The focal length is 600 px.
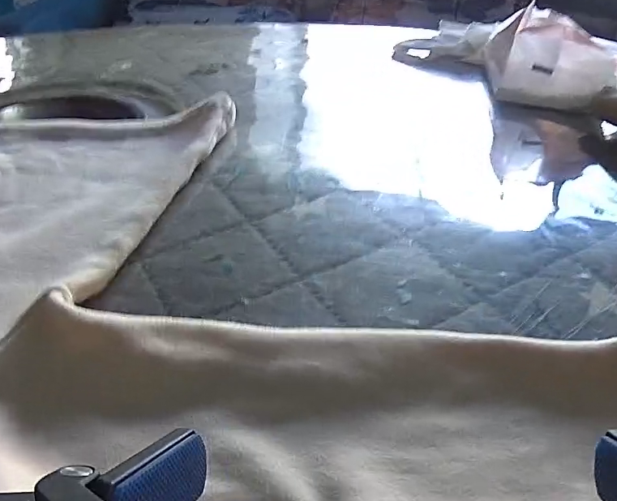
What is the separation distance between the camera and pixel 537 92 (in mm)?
390

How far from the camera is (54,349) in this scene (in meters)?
0.20

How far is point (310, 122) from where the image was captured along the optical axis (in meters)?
0.38

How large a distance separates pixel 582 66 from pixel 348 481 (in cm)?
34.3

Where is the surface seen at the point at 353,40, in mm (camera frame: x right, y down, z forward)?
(38, -202, 554)

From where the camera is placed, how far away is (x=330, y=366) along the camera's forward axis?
0.19 meters

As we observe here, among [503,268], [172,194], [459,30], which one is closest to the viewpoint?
[503,268]

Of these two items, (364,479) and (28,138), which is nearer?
(364,479)

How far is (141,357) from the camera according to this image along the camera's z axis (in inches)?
7.49

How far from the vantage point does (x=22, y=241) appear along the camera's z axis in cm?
27.3

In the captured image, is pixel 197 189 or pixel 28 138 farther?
pixel 28 138

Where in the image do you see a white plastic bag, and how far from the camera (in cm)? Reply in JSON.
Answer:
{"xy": [530, 53], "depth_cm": 38.2}

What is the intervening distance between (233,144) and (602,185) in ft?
0.71

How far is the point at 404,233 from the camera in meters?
0.27

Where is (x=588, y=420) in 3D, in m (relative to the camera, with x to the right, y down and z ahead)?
(0.086, 0.053, 0.166)

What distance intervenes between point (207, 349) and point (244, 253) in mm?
77

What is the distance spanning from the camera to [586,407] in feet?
0.55

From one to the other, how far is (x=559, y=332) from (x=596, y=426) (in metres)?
0.05
